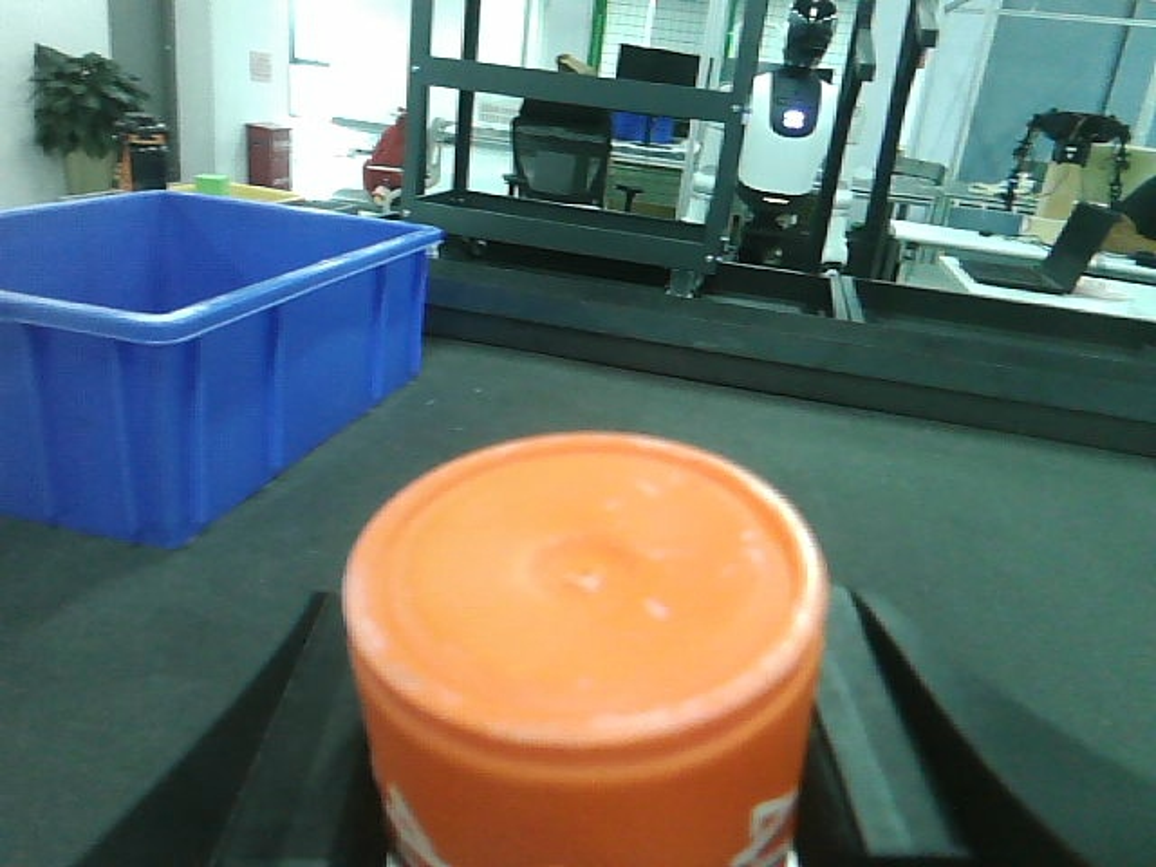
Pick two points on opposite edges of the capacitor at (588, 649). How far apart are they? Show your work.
Actual size ≈ 4.2 cm
Edge pixels: (349, 649), (822, 649)
Size in pixels = 822 - 349 = 473 px
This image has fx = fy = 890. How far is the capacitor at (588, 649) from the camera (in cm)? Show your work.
Depth = focal length × actual size / size in pixels = 890 × 4.2 / 473 = 7.9 cm
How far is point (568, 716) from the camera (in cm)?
7.2
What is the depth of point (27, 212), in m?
0.771
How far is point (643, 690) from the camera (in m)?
0.073
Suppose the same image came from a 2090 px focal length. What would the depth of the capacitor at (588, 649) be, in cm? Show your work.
Depth = focal length × actual size / size in pixels = 2090 × 4.2 / 473 = 18.6 cm
